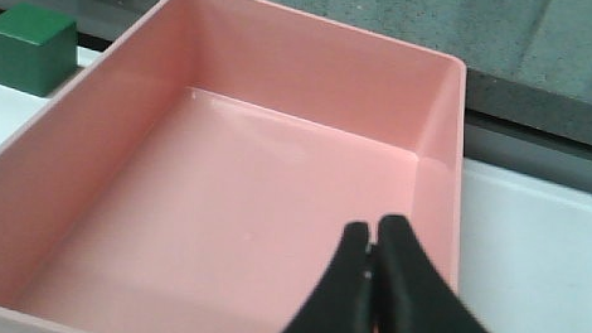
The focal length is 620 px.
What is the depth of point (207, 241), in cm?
41.7
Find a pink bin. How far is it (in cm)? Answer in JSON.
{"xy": [161, 217], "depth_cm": 42.4}
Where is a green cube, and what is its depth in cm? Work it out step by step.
Pixel: (29, 42)
Opposite edges: (28, 4), (28, 92)
Span in pixels = 92 - 4 = 88 px
Real span ≈ 7.3 cm
Depth = focal length · real span / span in pixels = 620 · 7.3 / 88 = 51.4 cm
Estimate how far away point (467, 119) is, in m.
0.559
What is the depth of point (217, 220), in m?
0.435
